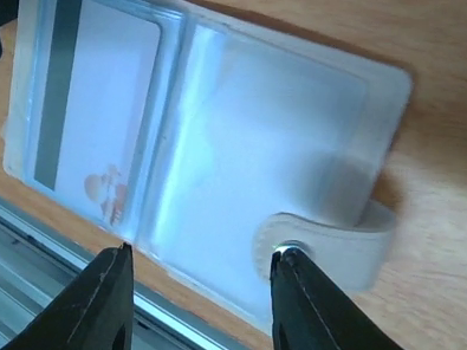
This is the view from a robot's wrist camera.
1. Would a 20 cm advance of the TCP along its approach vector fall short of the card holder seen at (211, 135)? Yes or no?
No
